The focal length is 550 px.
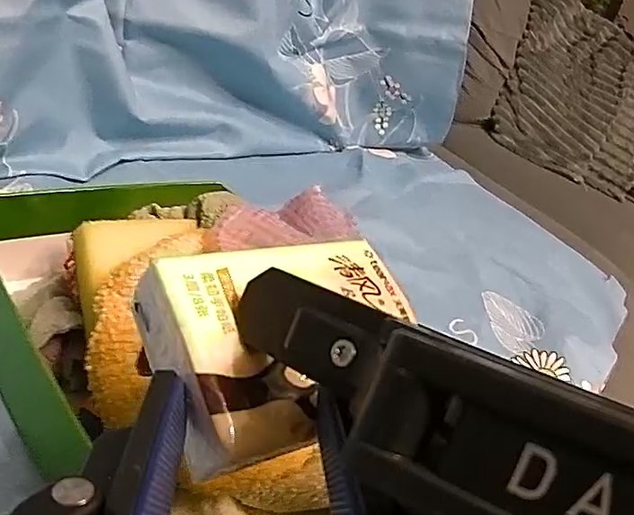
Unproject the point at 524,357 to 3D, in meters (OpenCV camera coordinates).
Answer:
(0.180, 0.086, 0.448)

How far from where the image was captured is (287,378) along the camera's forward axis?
124 millimetres

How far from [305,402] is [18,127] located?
0.410 m

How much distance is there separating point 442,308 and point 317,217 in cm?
24.4

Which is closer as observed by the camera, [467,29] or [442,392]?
[442,392]

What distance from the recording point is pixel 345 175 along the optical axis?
25.26 inches

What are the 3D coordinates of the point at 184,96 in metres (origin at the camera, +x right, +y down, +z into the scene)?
(-0.132, -0.163, 0.533)

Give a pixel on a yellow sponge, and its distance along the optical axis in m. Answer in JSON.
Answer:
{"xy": [114, 245], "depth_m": 0.242}

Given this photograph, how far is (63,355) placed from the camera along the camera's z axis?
25.9 cm

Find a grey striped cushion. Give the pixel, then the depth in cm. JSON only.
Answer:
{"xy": [575, 93], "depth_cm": 112.5}

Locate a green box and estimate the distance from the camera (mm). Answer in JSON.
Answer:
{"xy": [7, 326], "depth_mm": 223}

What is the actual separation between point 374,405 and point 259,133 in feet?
1.856

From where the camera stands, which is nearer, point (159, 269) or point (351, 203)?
point (159, 269)

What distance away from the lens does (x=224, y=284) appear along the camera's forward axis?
126 millimetres

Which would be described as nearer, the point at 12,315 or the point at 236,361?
the point at 236,361

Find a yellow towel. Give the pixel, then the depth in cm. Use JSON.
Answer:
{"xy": [114, 346], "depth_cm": 20.4}

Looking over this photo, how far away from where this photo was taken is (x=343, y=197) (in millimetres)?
583

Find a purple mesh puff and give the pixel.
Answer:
[296, 219]

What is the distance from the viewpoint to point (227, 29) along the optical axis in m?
0.498

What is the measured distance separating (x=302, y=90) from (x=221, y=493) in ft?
1.556

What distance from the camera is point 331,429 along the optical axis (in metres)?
0.103

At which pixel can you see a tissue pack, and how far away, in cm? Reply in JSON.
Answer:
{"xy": [205, 310], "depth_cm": 12.2}

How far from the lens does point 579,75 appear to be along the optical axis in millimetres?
1132
